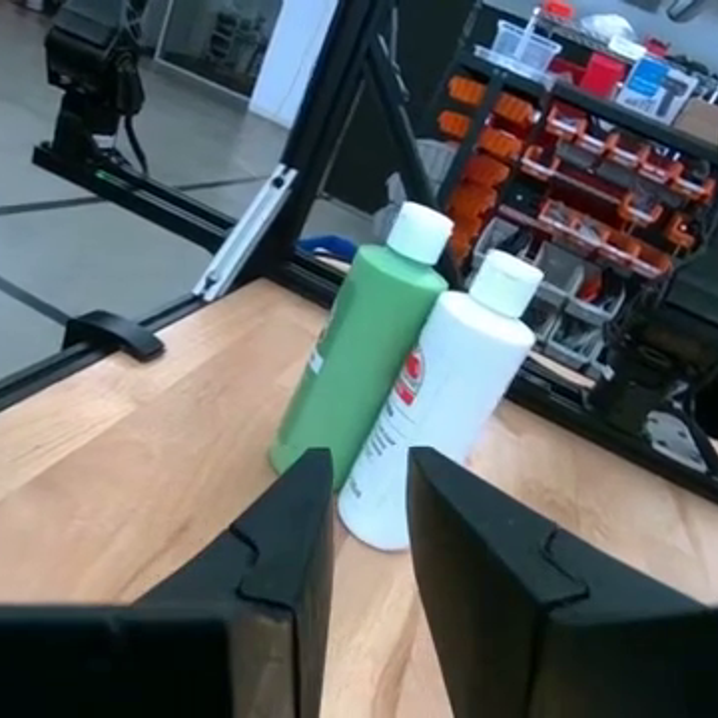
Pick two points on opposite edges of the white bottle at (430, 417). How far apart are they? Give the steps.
Physical span ≈ 16.2 cm
Edge pixels: (359, 539), (521, 261)
Span in the image = √((521 − 359)² + (539 − 261)²) = 322 px
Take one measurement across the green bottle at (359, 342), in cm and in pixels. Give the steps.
Physical span ≈ 4.3 cm
Edge pixels: (327, 326), (402, 364)
Span in the image = √((402 − 327)² + (364 − 326)²) = 84 px
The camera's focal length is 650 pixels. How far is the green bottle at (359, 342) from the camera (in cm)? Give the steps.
Depth = focal length × physical span ÷ span in the image = 650 × 4.3 ÷ 84 = 33.3 cm
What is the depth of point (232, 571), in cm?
6.4
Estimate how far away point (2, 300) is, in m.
2.060
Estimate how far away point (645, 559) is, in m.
0.435
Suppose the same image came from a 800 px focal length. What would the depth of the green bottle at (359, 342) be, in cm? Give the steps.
Depth = focal length × physical span ÷ span in the image = 800 × 4.3 ÷ 84 = 41.0 cm
